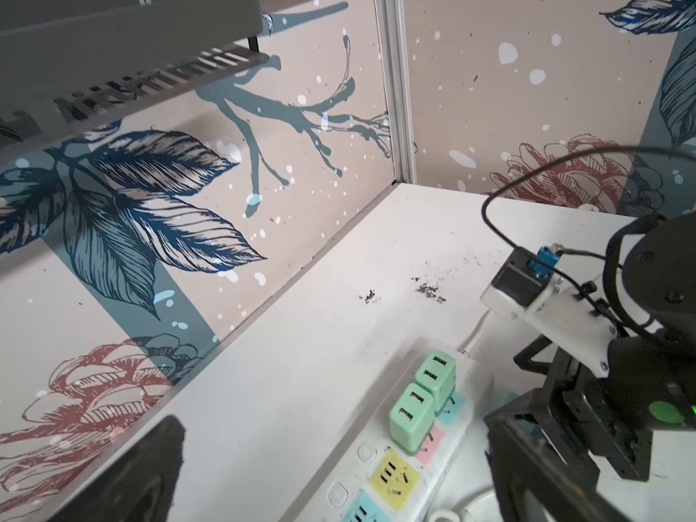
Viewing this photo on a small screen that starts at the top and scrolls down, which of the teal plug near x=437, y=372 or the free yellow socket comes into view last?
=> The free yellow socket
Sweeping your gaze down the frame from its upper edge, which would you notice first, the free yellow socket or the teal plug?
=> The teal plug
